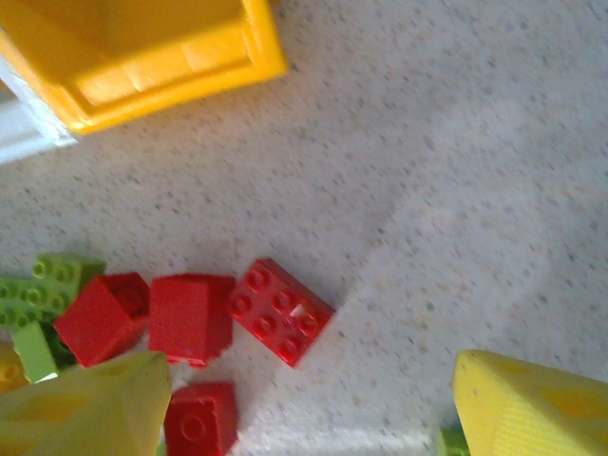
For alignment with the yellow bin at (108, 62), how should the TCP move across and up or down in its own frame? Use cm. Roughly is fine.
The in-plane displacement from the gripper axis to the yellow bin at (108, 62) amounts to 10 cm left and 7 cm up.
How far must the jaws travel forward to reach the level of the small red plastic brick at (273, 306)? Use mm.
Around 76 mm to go.
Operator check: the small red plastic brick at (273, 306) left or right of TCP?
Easy: left.
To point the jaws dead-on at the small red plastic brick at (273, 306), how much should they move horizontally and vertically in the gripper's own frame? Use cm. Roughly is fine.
It's 2 cm left and 4 cm down in the gripper's frame.
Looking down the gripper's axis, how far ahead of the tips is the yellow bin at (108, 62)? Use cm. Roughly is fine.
12 cm more.
